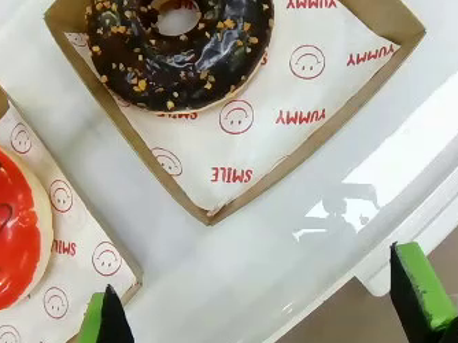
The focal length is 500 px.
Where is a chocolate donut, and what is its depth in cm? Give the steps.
Position in the image: (187, 72)
Edge pixels: (87, 29), (274, 12)
Span in pixels = √((274 - 87)² + (29 - 12)²) = 188 px
Actual span ≈ 9.0 cm
Distance from the camera = focal length × actual span / span in pixels = 500 × 9.0 / 188 = 23.9 cm
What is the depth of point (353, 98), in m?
0.22
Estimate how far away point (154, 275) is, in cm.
24.1
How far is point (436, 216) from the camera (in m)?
0.20
